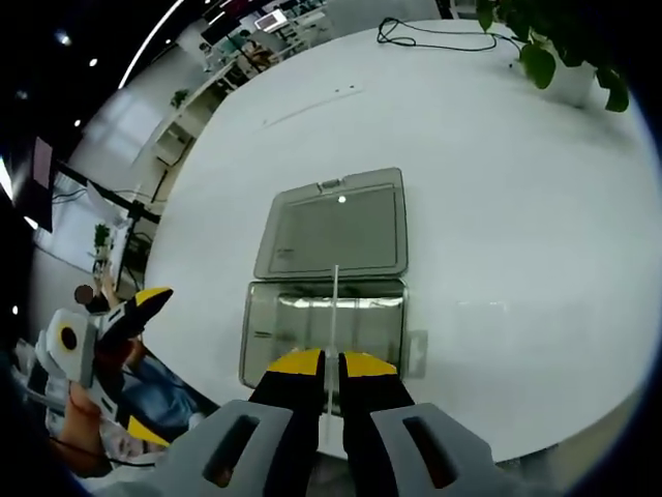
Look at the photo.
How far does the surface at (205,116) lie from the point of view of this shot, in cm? 268.0 centimetres
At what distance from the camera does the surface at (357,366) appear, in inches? 3.5 inches
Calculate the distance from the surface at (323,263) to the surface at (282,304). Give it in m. 0.078 metres
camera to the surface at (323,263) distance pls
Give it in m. 0.214 metres
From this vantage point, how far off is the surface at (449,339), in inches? 6.4 inches
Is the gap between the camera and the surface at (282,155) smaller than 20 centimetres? no
